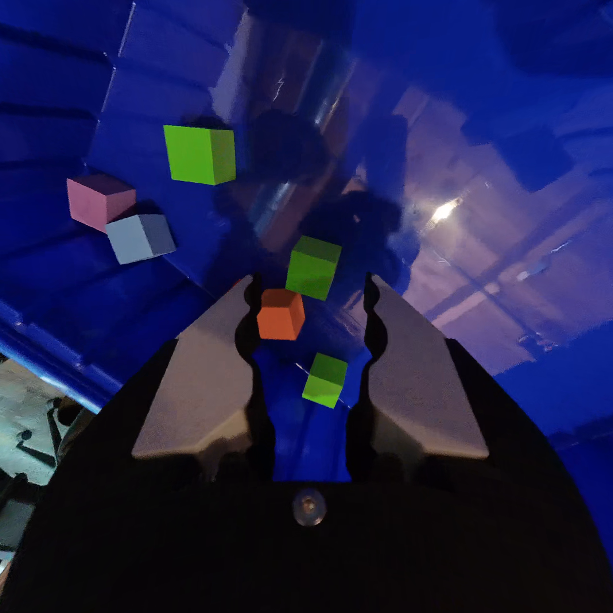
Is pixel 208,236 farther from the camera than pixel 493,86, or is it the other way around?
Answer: pixel 208,236
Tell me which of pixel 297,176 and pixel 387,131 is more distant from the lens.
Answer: pixel 297,176
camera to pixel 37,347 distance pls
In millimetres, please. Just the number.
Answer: 145
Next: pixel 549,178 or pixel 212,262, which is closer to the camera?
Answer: pixel 549,178
